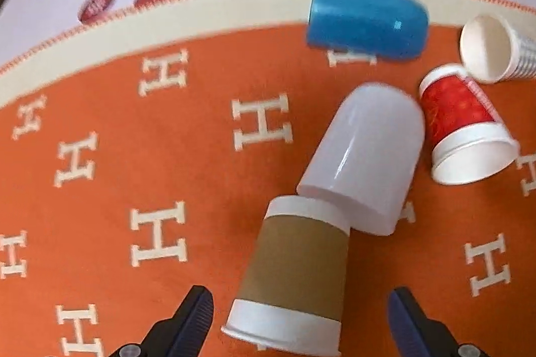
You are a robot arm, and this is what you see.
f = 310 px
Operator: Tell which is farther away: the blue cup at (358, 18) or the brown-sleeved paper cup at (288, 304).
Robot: the blue cup
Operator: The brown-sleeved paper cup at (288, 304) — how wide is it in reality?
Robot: 55 mm
